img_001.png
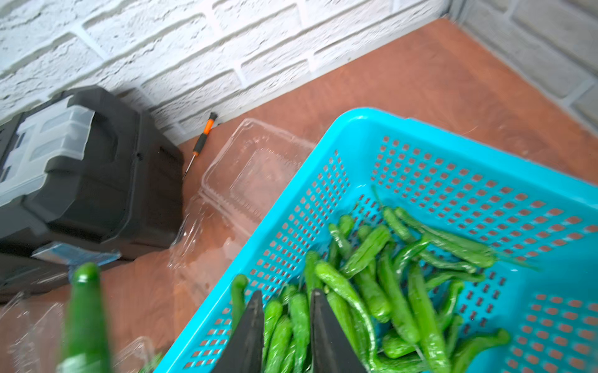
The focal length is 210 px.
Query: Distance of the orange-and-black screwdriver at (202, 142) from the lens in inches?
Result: Somewhere near 16.5 in.
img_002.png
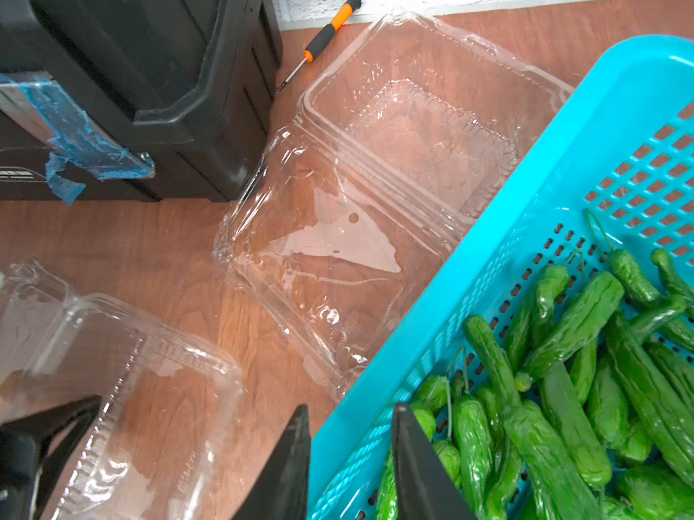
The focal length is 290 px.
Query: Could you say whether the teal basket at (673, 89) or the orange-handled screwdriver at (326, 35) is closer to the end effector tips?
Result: It's the teal basket.
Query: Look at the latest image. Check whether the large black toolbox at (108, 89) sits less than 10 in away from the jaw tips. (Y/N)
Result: Y
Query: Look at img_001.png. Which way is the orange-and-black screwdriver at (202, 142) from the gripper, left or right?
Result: Left, no doubt.
